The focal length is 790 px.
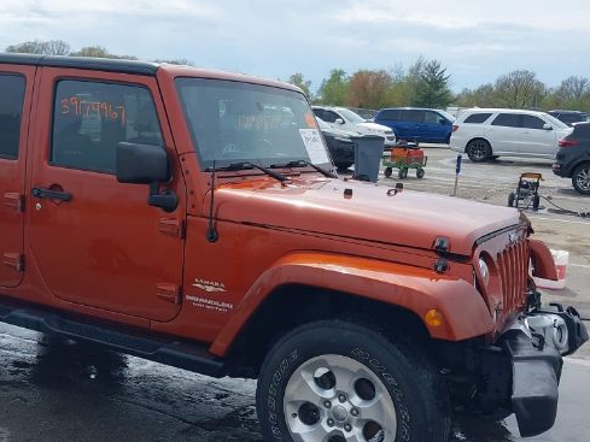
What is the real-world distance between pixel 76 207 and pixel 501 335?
2365mm

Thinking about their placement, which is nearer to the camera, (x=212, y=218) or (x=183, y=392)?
(x=212, y=218)

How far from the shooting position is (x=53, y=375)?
5.33 m

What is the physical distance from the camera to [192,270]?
408cm

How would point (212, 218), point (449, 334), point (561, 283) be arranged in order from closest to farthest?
point (449, 334)
point (212, 218)
point (561, 283)

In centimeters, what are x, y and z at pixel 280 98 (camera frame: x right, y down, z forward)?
(-10, -77, 507)

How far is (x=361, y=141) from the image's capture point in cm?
548

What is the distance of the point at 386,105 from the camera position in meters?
63.1

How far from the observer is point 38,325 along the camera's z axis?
4605 millimetres

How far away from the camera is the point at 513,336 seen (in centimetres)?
387

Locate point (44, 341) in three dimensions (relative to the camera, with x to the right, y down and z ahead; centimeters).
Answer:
(-198, 95, 608)

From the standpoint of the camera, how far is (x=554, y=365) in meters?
3.68

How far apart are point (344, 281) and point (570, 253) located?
27.2 ft

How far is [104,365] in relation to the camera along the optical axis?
18.3ft

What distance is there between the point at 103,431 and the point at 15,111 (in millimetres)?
1964

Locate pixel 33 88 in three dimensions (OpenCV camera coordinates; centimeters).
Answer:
(-153, -78, 460)

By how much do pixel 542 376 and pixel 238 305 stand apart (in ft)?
4.71

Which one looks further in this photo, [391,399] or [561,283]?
[561,283]

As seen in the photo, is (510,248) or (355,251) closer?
(355,251)

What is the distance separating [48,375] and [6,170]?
154 cm

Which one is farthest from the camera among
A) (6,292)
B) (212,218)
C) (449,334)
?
(6,292)

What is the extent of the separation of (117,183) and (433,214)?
5.48 feet

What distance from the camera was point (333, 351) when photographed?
363 centimetres
